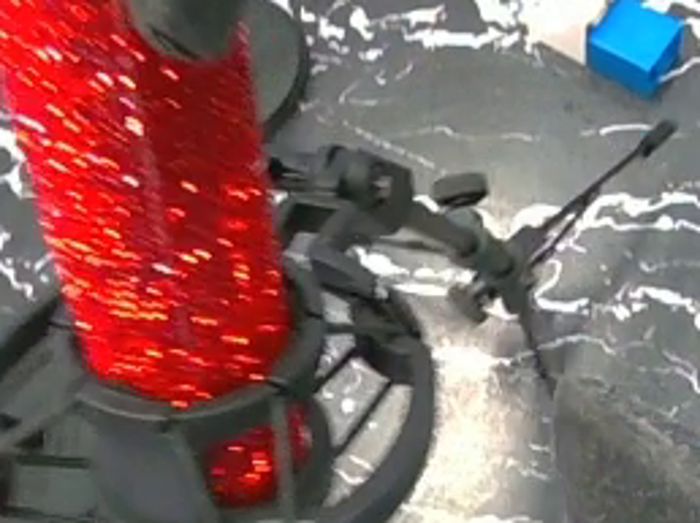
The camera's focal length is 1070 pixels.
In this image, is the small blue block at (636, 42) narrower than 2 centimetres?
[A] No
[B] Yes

A

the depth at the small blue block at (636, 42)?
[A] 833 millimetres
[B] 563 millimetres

B

